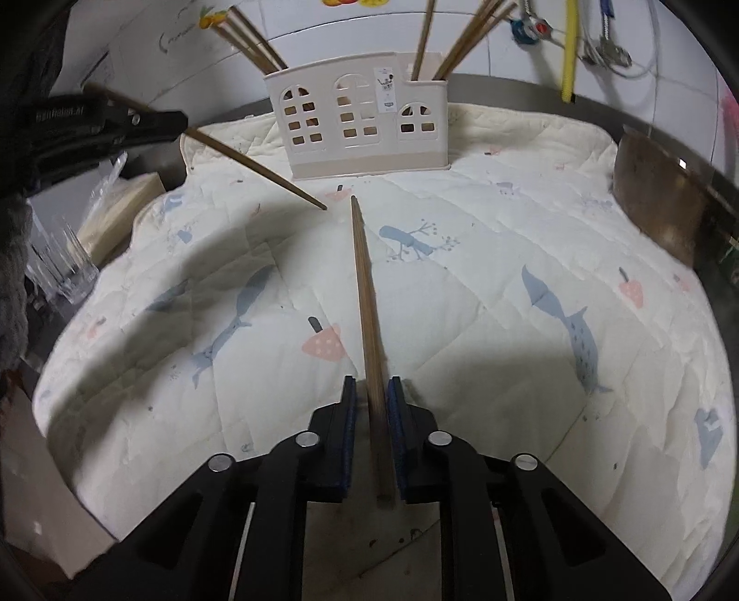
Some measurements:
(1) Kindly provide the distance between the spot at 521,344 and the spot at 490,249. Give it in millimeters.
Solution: Roughly 81 millimetres
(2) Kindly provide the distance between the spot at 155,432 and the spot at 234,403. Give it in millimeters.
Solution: Roughly 60 millimetres
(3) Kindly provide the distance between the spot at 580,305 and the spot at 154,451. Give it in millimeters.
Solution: Roughly 265 millimetres
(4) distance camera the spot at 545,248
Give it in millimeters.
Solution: Roughly 178 millimetres
